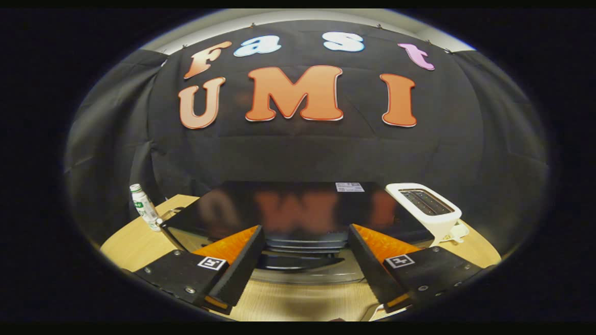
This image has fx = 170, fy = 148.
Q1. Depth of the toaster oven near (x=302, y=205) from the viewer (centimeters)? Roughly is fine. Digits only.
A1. 23

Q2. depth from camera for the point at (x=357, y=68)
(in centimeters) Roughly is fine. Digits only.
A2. 49

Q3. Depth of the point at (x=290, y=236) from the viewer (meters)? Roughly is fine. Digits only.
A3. 0.16

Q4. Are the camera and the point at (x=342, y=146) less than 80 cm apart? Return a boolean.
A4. True

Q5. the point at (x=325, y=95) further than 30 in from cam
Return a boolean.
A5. False

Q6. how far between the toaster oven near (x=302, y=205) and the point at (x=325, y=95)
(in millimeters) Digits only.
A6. 465

